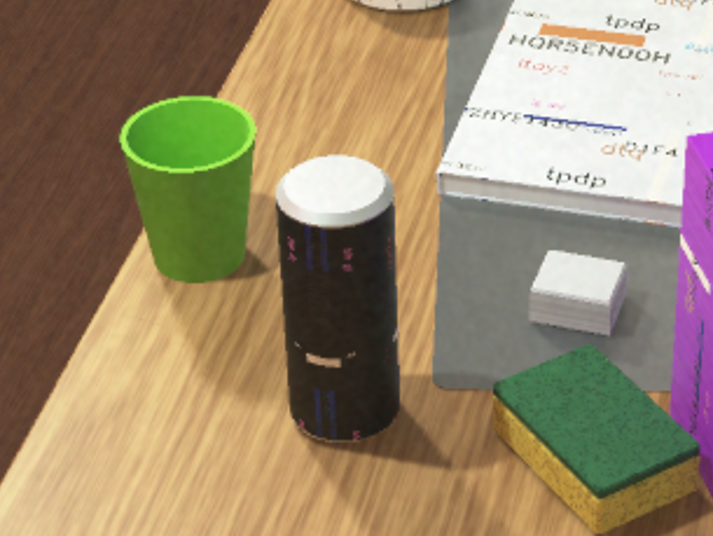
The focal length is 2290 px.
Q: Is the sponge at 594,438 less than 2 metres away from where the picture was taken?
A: yes
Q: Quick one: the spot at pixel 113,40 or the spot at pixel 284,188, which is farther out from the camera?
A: the spot at pixel 113,40
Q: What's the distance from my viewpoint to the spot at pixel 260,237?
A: about 1.22 metres
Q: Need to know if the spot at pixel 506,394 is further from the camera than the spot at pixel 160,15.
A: no
